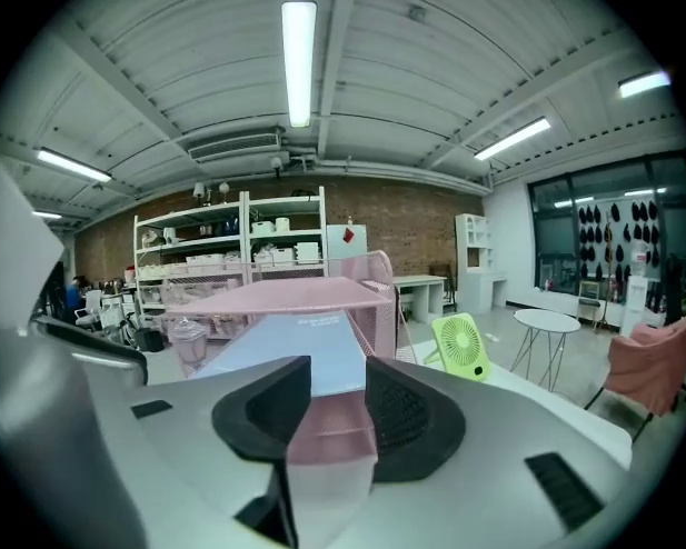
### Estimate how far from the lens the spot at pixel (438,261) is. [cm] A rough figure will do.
That's 313 cm.

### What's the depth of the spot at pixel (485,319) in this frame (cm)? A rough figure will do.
It's roughly 246 cm from the lens.

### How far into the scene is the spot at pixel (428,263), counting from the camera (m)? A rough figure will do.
Depth: 3.09 m.

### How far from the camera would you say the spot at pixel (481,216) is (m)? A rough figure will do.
3.36 m.

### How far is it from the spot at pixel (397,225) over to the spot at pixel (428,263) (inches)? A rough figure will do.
My estimate is 39 in.

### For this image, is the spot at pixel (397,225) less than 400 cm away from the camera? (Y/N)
Y

